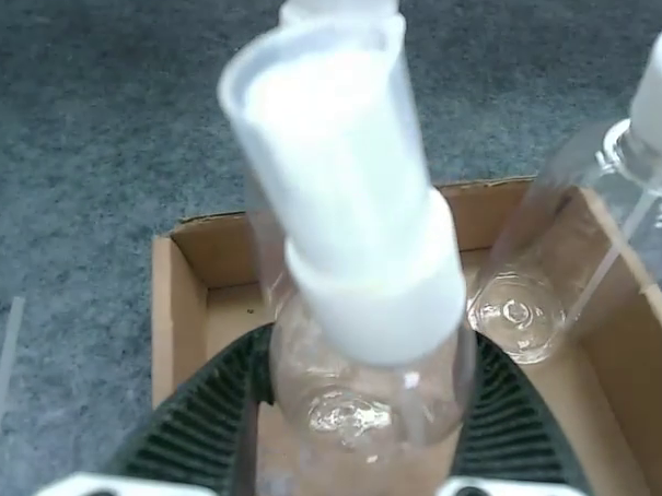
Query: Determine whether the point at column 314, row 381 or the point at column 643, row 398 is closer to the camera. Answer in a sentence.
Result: Between the point at column 314, row 381 and the point at column 643, row 398, the one more in the foreground is the point at column 314, row 381.
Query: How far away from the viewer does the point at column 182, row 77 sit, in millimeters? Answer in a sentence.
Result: The distance from the camera to the point at column 182, row 77 is 255mm.
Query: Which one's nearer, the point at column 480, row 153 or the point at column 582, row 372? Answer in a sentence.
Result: Comparing how far the point at column 480, row 153 and the point at column 582, row 372 are from the camera, the nearer is the point at column 582, row 372.
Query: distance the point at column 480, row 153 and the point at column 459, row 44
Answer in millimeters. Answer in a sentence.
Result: From the point at column 480, row 153 to the point at column 459, row 44 it is 81mm.
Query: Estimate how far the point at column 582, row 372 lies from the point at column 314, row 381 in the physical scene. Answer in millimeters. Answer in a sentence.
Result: Taking depth into account, the point at column 314, row 381 and the point at column 582, row 372 are 130mm apart.
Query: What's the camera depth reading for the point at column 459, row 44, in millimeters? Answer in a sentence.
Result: Judging by eye, the point at column 459, row 44 is 279mm from the camera.
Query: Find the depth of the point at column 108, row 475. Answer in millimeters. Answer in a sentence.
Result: The point at column 108, row 475 is at a depth of 72mm.
